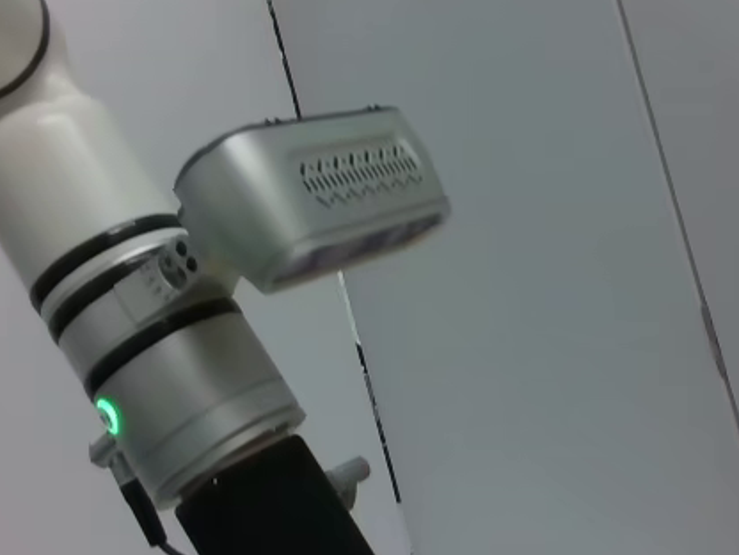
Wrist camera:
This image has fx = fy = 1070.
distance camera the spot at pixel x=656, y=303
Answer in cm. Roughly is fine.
71 centimetres
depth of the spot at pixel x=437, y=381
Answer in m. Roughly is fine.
0.92 metres
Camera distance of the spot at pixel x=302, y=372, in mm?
985 millimetres
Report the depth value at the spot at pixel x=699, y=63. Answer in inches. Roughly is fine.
26 inches
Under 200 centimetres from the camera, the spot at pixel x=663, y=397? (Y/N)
Y
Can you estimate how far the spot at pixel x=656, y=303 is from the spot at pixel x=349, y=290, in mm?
370 millimetres
